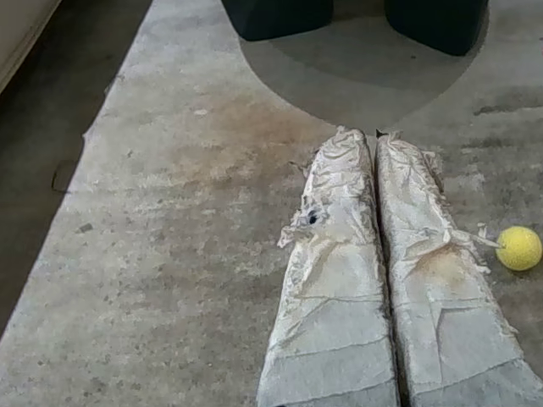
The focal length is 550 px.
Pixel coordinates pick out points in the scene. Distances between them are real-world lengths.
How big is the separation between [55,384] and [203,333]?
0.726ft

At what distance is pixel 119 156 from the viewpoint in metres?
1.152

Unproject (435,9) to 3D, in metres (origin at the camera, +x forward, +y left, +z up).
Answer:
(1.110, -0.347, 0.409)

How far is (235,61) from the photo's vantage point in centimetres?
128.9

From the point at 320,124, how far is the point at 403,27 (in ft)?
1.132

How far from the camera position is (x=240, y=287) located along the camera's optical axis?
88.1cm

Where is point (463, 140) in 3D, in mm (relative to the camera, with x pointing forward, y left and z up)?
(982, -358, 117)

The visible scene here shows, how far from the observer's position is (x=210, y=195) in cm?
102.2

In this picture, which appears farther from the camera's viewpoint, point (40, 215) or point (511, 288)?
point (40, 215)

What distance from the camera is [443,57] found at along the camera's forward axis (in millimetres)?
1150

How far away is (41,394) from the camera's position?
2.708 feet

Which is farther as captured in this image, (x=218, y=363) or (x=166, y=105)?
(x=166, y=105)

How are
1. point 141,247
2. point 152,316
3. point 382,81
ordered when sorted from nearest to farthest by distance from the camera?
point 152,316
point 141,247
point 382,81

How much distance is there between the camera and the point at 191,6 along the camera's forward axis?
1.495 meters

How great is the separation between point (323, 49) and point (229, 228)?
1.741 ft

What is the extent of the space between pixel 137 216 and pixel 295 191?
29.3cm

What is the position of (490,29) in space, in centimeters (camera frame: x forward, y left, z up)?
(118.1, -49.7, 39.5)

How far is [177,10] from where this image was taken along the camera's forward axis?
4.904ft

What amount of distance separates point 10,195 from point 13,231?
106mm

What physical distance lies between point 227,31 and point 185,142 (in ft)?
1.310

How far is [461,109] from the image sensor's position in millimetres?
1033

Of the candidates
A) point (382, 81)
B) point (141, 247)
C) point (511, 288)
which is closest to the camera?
point (511, 288)
